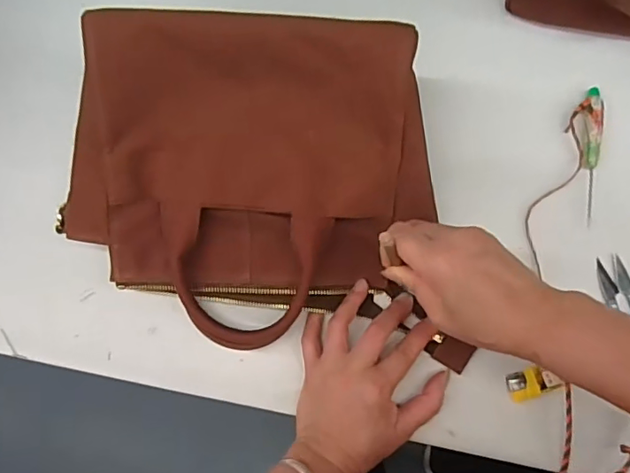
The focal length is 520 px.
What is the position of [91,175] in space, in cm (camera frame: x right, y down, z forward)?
(-17.6, -4.7, 41.1)

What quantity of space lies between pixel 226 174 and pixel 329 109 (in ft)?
0.296

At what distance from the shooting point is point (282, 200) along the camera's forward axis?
0.396 m

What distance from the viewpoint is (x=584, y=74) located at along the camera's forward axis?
457 millimetres

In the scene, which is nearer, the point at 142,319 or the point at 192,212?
the point at 192,212

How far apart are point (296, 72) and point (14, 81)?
326 mm

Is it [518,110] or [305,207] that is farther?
[518,110]

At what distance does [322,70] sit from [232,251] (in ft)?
0.524

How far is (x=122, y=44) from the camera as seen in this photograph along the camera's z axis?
1.223 feet

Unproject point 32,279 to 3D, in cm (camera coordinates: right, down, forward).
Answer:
(-26.6, 4.1, 48.6)

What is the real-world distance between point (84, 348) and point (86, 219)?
0.403 ft

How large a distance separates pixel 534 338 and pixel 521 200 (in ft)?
0.531

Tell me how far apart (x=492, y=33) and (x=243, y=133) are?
0.818 feet

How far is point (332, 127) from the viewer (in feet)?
1.249

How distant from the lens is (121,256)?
42.4cm

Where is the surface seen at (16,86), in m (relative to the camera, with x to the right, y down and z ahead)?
(-0.298, -0.149, 0.522)

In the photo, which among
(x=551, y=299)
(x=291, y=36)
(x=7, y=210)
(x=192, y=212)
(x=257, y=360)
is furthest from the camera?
(x=7, y=210)

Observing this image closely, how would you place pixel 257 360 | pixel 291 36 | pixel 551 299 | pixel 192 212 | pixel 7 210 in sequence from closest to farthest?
1. pixel 551 299
2. pixel 291 36
3. pixel 192 212
4. pixel 257 360
5. pixel 7 210

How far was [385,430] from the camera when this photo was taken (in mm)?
396

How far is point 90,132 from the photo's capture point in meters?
0.399

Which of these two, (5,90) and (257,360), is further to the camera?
(5,90)

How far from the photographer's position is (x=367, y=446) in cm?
39.4

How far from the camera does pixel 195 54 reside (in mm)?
373
